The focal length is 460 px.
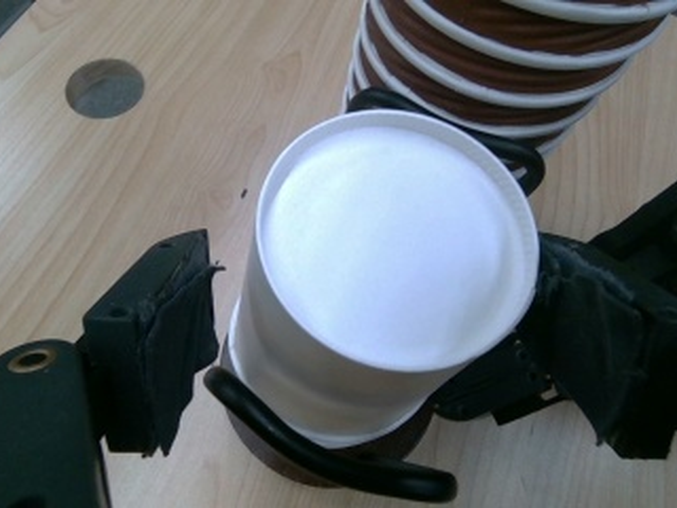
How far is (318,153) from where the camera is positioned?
0.11 m

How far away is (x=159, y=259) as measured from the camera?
8.8 centimetres

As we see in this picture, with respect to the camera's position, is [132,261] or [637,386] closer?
[637,386]

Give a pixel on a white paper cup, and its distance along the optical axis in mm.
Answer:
[394,242], 103 mm

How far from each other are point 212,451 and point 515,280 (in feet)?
0.57

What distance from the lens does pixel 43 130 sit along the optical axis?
0.899 feet

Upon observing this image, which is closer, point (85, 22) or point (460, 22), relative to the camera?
point (460, 22)

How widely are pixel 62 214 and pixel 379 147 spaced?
220 millimetres

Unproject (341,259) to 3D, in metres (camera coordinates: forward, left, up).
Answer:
(0.100, -0.001, -0.001)

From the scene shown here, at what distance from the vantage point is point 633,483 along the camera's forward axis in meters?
0.23

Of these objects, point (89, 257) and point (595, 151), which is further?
point (595, 151)

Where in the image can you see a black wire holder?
(326, 454)

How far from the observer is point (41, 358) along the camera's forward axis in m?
0.07

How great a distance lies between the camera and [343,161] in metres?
0.11

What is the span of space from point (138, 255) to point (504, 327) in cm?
21.1

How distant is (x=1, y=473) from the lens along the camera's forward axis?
48mm

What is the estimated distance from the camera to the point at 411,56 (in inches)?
5.31

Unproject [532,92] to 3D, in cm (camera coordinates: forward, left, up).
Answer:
(13.1, -5.4, 4.5)

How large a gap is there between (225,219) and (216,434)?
117 mm
